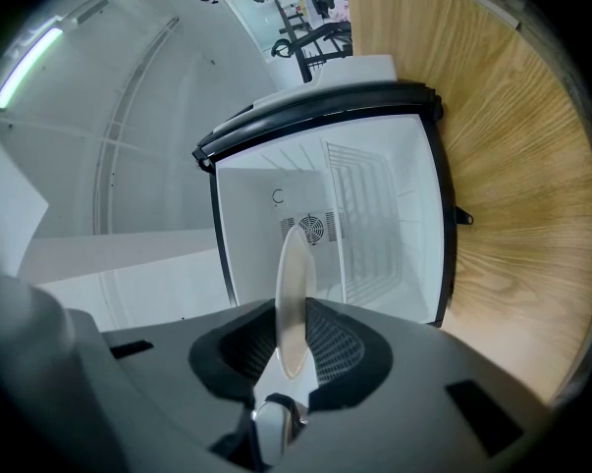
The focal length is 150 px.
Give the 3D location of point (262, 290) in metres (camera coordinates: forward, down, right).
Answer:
(0.385, 0.148, -0.090)

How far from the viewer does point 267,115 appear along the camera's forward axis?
19.7 centimetres

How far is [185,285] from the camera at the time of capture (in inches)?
87.90

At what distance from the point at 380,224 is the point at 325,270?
0.698 ft

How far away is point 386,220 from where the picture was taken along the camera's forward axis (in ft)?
1.247

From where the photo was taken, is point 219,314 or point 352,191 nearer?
point 219,314

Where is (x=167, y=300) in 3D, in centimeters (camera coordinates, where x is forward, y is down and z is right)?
(184.8, 107.6, -207.9)

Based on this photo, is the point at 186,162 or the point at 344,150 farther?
the point at 186,162

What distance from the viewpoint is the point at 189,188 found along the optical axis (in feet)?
7.589

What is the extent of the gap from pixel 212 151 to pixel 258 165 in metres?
0.106

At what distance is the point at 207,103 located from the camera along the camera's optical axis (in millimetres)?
2394

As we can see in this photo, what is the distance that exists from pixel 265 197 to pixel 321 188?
17.5 centimetres

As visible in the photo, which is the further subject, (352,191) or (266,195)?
(266,195)

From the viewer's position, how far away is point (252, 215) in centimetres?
38.8

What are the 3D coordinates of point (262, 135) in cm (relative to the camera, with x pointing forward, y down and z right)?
(23.5, -18.5, -6.1)

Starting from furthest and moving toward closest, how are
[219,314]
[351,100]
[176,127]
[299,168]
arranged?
[176,127], [299,168], [351,100], [219,314]

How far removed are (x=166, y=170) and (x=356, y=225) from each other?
292.7 centimetres

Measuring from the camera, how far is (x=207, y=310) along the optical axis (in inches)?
101.33

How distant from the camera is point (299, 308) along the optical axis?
10.3 centimetres

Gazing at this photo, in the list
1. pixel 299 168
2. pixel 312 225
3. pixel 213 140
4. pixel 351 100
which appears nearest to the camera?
pixel 351 100

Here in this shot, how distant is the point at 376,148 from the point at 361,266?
0.321m

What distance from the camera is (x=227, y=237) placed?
301 millimetres

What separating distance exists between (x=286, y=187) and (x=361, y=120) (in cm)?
29.6
